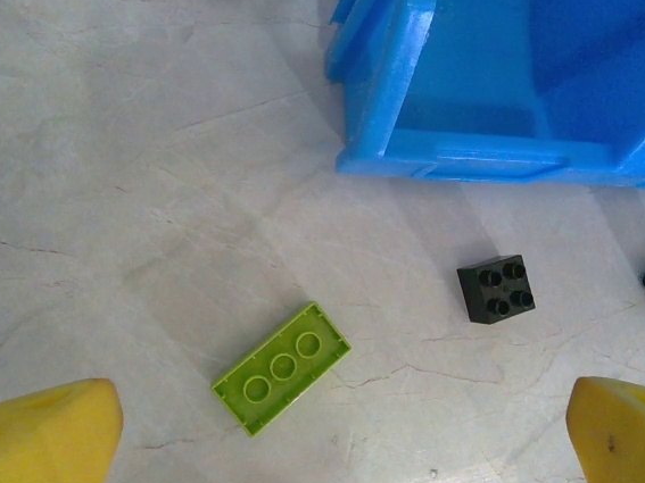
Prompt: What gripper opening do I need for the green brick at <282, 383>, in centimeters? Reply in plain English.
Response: For the green brick at <282, 383>, the width is 3.2 centimeters.

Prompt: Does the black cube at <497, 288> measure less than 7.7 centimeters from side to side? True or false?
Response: True.

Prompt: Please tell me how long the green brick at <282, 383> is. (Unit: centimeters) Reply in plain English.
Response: End to end, the green brick at <282, 383> spans about 6.3 centimeters.

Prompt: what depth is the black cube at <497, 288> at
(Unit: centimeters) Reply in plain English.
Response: Looking through the camera, the black cube at <497, 288> is about 24.6 centimeters away.

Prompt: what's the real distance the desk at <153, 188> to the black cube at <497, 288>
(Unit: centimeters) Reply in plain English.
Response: The vector from the desk at <153, 188> to the black cube at <497, 288> has a length of 18.9 centimeters.

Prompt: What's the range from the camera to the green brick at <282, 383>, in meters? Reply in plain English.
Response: In camera coordinates, the green brick at <282, 383> has a depth of 0.217 meters.

